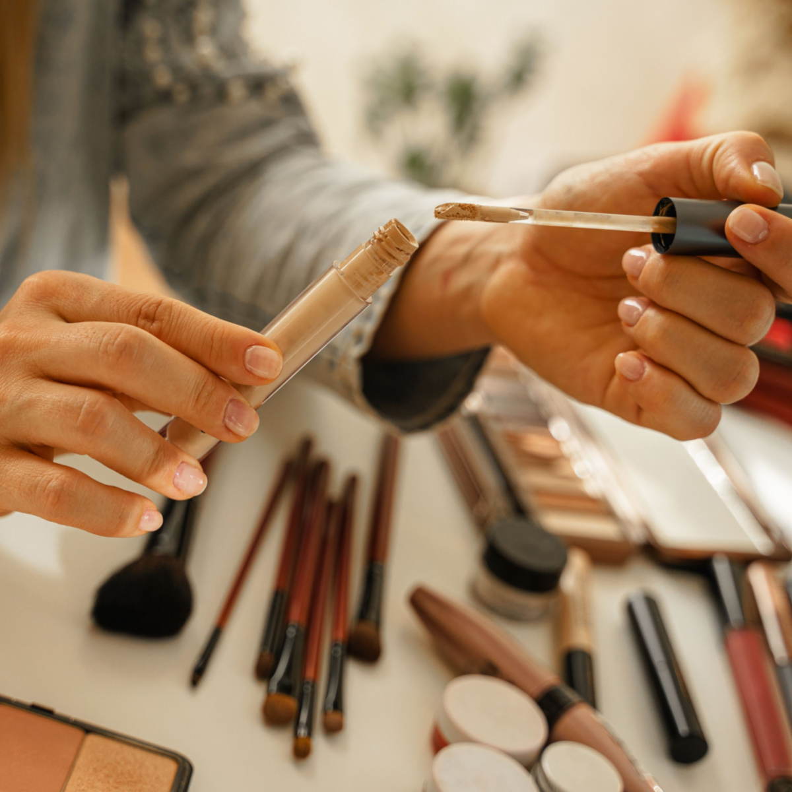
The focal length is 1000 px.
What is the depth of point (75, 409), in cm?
35.0
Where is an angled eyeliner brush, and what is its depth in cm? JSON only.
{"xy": [242, 570], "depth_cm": 45.4}
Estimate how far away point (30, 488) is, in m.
0.35
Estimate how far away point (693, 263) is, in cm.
39.5
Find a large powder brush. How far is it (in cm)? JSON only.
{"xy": [153, 581], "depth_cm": 39.9}
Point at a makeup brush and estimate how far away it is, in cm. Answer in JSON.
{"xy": [297, 606], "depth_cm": 42.8}
